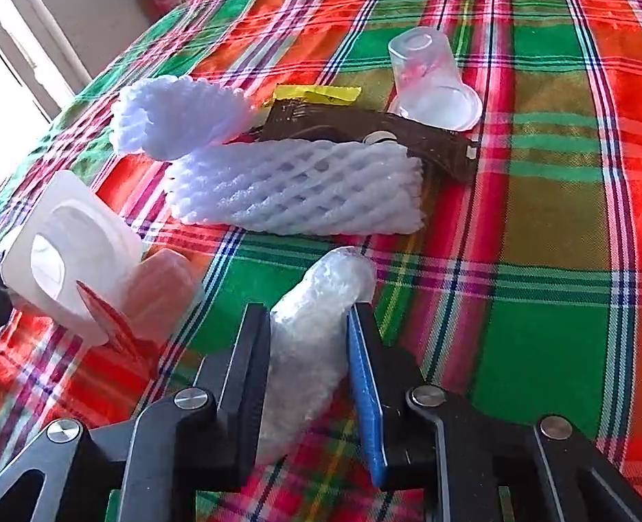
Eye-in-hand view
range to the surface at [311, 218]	150 millimetres
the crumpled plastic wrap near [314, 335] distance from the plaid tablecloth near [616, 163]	142 millimetres
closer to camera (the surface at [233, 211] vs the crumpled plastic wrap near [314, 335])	The crumpled plastic wrap near [314, 335]
